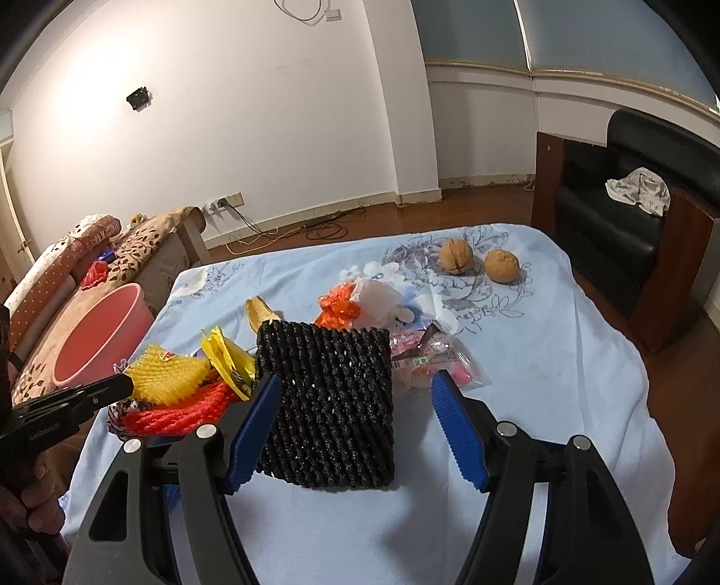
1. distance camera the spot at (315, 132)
~1.41 meters
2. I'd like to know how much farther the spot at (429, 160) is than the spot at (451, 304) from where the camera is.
~1.25 meters
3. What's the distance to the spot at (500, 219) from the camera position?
~1.41 meters
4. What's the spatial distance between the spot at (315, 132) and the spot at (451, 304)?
~1.60 meters
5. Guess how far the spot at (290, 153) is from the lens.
~1.47 meters
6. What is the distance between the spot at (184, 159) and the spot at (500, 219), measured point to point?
~2.00 meters
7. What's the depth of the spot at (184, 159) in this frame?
~1.34 meters
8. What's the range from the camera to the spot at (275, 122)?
~1.33 meters
